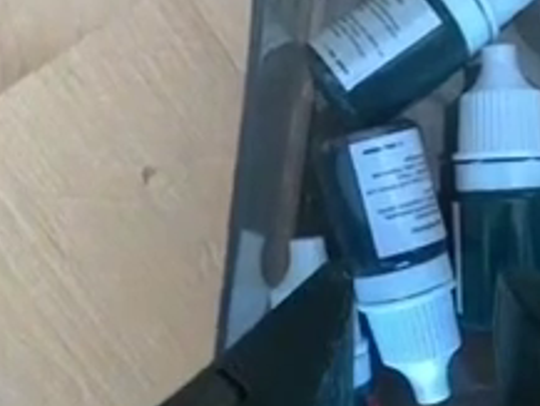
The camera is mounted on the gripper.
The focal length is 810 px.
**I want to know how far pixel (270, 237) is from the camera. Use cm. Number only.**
15.3

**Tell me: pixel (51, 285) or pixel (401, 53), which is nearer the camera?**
pixel (401, 53)

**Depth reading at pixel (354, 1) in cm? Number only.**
15.1

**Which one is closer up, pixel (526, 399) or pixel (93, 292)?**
pixel (526, 399)

